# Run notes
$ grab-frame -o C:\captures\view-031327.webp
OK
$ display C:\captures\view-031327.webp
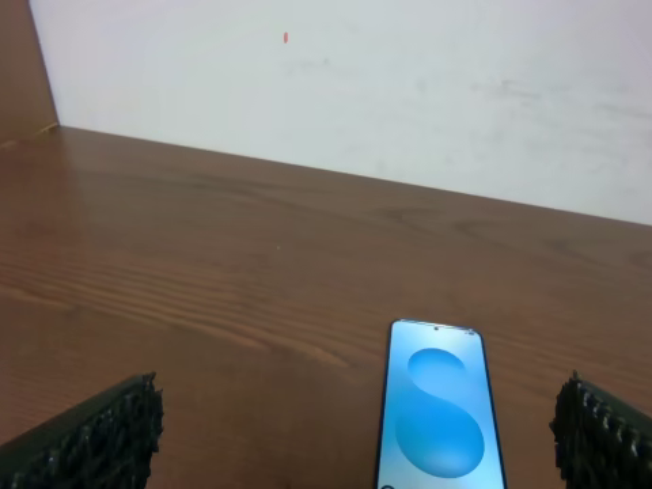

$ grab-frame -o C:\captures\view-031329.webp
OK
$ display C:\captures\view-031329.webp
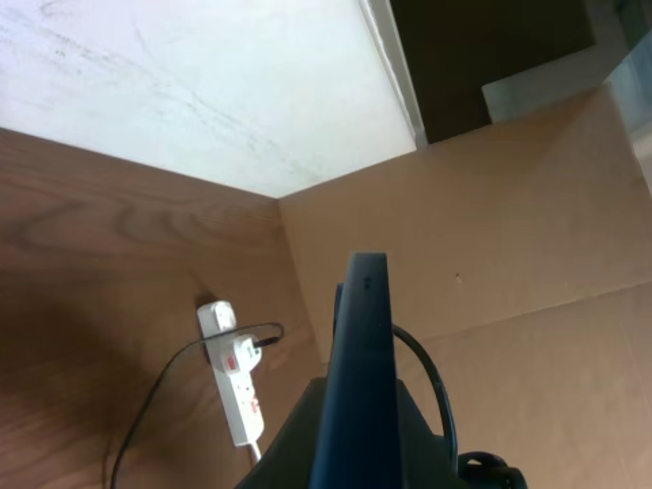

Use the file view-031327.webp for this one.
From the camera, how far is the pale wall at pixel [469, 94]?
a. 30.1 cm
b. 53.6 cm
b

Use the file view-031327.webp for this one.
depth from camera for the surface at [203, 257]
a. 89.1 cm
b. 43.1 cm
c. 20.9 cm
b

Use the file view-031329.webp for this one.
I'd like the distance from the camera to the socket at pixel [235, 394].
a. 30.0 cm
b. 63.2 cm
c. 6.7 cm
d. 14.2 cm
b

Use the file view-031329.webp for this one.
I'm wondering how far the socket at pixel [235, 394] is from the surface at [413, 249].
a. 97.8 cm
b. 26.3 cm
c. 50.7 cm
c

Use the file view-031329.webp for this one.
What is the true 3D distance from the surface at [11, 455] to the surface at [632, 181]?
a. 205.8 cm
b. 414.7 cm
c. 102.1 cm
c

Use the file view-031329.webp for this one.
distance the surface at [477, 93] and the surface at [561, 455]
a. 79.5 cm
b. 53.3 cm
a

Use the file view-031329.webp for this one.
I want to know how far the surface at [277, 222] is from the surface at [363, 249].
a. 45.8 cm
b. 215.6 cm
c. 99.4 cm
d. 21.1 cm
d

